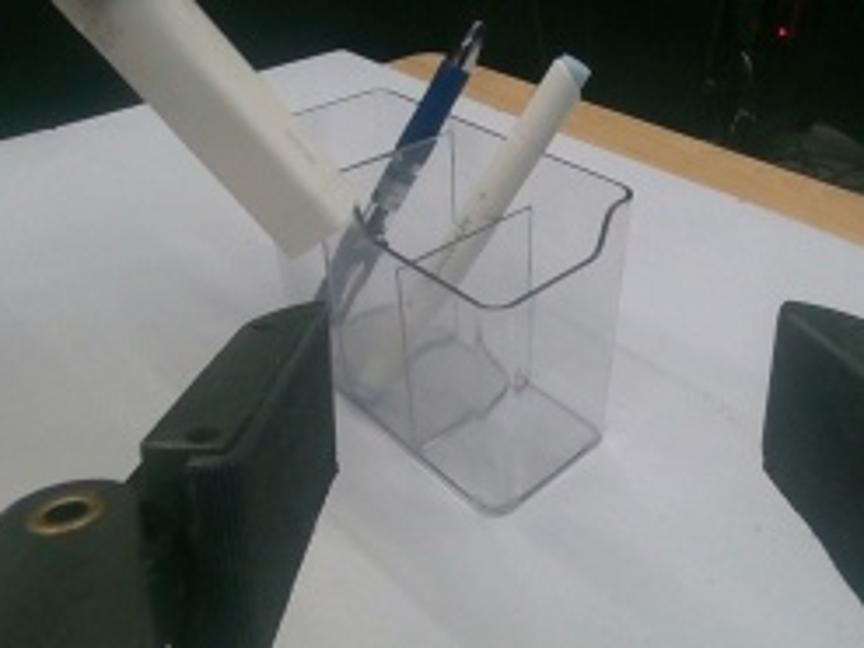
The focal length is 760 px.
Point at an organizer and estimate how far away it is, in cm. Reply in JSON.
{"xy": [470, 355], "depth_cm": 22.1}
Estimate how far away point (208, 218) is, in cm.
43.0
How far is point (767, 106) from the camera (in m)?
2.007
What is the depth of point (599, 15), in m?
1.650
